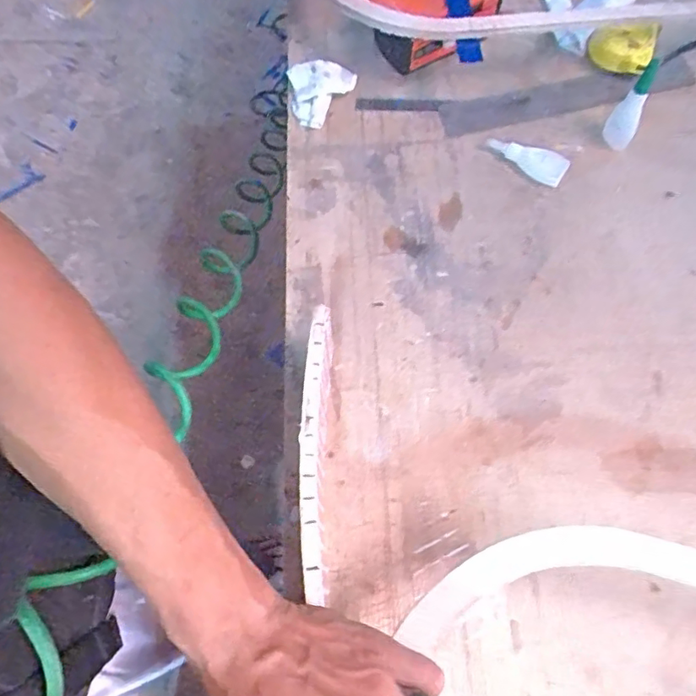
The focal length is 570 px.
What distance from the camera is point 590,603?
16.89 inches

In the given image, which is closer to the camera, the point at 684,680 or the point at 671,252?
the point at 684,680

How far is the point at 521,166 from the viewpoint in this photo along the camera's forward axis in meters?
0.576

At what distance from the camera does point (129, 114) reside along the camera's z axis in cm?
165.6

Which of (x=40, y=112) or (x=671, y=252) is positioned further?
(x=40, y=112)

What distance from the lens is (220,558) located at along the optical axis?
31.6cm

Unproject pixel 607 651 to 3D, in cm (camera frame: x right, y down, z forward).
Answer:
(19.0, 22.2, 41.8)

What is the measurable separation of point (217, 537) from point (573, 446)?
0.311 meters

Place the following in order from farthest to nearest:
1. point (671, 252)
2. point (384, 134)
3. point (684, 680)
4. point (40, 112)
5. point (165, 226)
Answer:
point (40, 112) > point (165, 226) > point (384, 134) > point (671, 252) > point (684, 680)

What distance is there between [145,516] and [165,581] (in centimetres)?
3.6

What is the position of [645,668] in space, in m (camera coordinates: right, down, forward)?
(0.215, 0.231, 0.411)

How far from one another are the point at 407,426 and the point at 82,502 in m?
0.273

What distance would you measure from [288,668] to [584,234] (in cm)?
45.8

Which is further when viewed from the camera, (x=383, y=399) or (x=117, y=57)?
(x=117, y=57)

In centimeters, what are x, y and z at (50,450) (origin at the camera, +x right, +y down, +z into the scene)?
(-14.9, 5.1, 28.5)

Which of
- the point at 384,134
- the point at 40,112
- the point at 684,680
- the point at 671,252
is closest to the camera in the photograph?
the point at 684,680

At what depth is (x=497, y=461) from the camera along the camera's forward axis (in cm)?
48.0

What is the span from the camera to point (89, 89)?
169.7cm

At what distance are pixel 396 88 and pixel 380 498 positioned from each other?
1.520ft

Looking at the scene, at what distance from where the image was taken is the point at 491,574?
35.2cm

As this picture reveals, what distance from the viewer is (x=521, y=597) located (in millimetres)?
432

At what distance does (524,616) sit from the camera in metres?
0.428

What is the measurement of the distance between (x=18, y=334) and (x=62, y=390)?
34mm
